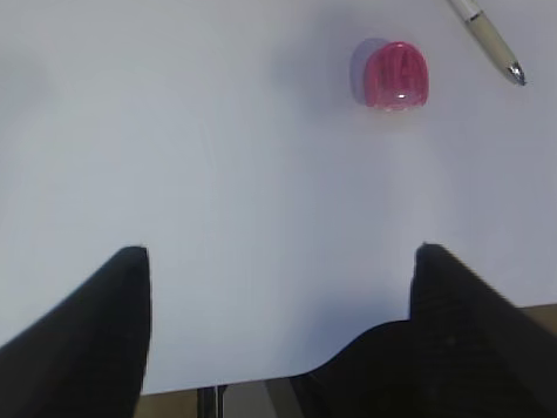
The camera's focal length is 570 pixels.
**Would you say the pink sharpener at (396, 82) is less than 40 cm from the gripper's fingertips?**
Yep.

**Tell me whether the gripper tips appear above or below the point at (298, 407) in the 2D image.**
Above.

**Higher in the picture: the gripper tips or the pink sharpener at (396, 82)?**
The pink sharpener at (396, 82).

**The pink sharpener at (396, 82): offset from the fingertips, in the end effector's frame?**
Right 7.2 cm; down 2.3 cm; forward 23.5 cm.

